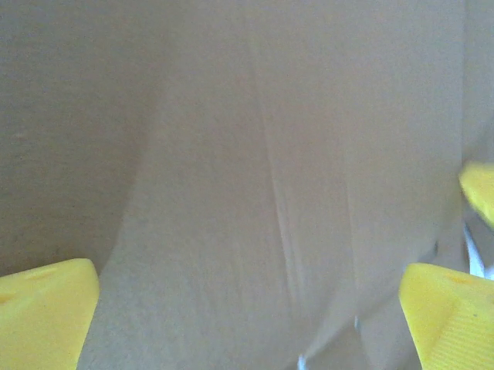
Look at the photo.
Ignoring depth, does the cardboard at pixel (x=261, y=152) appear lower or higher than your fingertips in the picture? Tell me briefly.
In the picture, the cardboard at pixel (x=261, y=152) appears higher than the fingertips.
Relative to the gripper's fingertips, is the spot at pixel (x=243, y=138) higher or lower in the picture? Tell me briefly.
The spot at pixel (x=243, y=138) is higher in the picture.
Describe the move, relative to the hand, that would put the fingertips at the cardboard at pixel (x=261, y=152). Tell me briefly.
Should be 0.5 cm right, 2.0 cm up and 5.2 cm forward.
